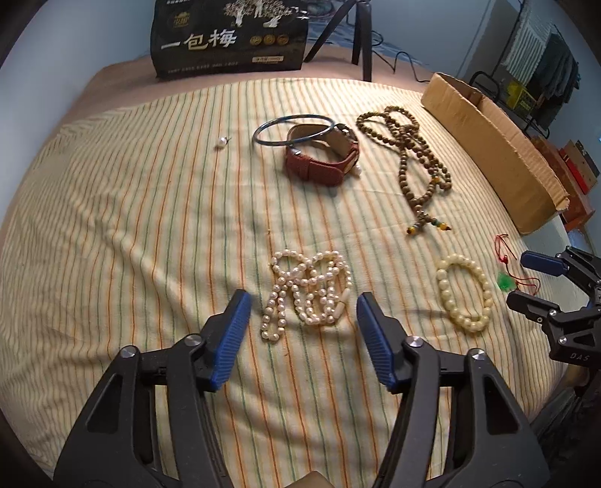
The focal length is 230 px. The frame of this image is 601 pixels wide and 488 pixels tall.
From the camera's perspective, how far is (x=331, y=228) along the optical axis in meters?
0.148

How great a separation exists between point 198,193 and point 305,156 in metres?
0.079

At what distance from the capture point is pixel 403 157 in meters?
0.189

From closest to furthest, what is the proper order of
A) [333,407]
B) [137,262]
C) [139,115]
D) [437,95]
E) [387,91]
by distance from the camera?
[333,407] → [137,262] → [139,115] → [437,95] → [387,91]

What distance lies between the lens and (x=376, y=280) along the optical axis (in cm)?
13.4

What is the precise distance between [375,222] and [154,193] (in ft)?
0.528

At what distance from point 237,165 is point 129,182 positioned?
0.304ft

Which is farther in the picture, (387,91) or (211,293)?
(387,91)

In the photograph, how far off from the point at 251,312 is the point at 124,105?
0.317 metres

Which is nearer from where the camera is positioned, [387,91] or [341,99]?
[341,99]

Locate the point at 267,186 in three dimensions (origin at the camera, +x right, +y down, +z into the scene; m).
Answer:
(-0.024, -0.035, 0.158)

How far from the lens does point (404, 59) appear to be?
539mm

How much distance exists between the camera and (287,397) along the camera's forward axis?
0.316 feet

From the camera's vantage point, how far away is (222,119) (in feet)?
0.637

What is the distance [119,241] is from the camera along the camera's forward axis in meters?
0.120

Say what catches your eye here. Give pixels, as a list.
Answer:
- pearl strand (308, 289)

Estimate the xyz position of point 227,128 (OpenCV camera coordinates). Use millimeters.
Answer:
(-67, -100, 188)

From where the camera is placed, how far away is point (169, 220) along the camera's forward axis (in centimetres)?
13.4
